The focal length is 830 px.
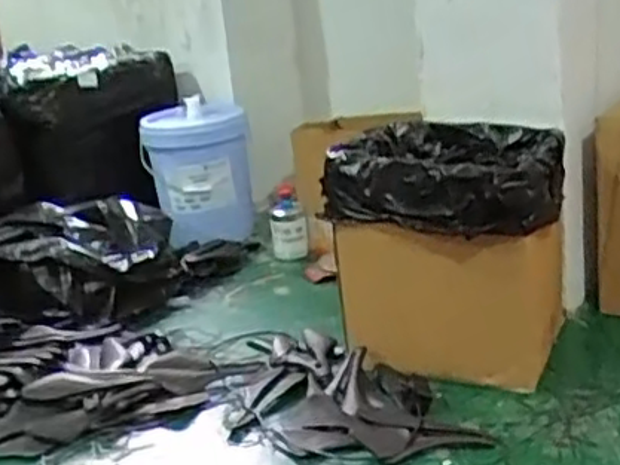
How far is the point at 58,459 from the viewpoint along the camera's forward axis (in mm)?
1414

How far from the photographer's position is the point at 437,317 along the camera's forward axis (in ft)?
4.796

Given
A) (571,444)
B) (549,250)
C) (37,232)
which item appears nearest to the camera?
(571,444)

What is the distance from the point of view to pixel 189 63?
2635 millimetres

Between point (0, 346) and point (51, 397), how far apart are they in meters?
0.159

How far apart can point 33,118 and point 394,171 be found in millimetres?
1230

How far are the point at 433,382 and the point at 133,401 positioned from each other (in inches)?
21.27

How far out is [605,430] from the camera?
1.320 m

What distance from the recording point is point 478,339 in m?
1.472

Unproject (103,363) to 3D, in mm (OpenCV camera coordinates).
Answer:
(-400, 254, 1625)

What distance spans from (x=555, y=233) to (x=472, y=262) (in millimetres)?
165

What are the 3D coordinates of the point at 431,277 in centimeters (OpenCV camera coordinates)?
(21.3, 7.8, 143.7)

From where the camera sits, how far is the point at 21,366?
1.514 meters

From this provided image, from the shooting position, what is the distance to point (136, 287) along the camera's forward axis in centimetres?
192.9

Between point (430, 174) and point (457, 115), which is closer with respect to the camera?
point (430, 174)

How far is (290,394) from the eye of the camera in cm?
150.1

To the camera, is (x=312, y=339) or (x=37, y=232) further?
(x=37, y=232)

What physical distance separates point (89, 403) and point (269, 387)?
322mm

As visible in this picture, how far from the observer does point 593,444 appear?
1.287 m

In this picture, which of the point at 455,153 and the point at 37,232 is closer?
the point at 455,153

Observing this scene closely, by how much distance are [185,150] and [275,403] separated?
90.5cm

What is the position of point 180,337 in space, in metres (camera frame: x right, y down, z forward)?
(-0.274, 0.224, 1.768)

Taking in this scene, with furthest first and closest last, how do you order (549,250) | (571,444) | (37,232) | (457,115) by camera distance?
1. (37,232)
2. (457,115)
3. (549,250)
4. (571,444)
